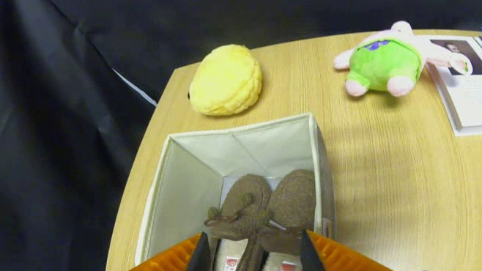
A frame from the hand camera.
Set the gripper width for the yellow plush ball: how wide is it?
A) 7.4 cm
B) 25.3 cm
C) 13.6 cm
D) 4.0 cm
C) 13.6 cm
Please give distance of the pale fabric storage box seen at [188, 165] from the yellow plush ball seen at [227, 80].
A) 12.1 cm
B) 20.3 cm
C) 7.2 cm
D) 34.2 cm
B) 20.3 cm
